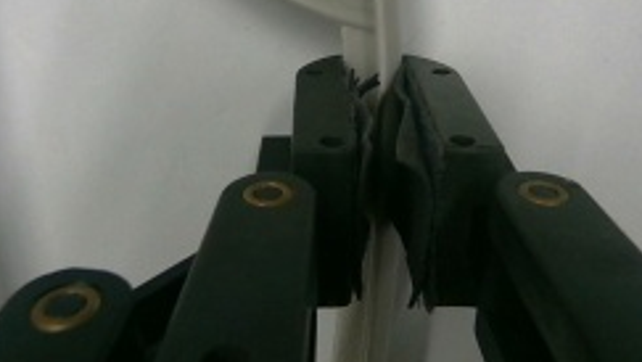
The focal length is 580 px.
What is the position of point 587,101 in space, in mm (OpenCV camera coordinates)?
(50, -15, 105)

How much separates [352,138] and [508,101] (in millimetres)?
40

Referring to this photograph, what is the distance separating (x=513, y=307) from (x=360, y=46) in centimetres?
5.0

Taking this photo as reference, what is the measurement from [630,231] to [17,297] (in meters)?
0.098

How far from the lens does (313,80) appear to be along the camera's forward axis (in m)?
0.095

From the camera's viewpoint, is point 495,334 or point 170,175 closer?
point 495,334

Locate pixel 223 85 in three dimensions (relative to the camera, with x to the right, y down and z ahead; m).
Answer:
(-0.020, -0.019, 0.115)

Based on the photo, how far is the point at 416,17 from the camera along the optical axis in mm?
101

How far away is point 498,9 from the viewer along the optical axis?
0.350 feet

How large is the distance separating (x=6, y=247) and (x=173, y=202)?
0.115ft

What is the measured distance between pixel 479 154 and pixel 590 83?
0.042 m

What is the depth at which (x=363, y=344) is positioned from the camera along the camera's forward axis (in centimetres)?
10.0

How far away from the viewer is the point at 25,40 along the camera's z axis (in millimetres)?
121

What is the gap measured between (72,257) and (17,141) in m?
0.027

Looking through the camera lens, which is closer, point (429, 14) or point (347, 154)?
point (347, 154)

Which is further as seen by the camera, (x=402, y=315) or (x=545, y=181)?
(x=402, y=315)

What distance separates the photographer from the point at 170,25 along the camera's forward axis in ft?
0.381

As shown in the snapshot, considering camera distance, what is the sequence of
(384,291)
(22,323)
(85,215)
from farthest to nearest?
(85,215), (384,291), (22,323)

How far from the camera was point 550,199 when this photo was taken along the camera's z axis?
75mm

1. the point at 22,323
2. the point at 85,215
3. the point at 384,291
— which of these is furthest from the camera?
the point at 85,215

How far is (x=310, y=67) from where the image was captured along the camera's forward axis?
0.324ft

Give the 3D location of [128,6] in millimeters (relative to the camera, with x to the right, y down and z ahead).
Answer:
(-40, -36, 118)

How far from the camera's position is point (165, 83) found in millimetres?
117
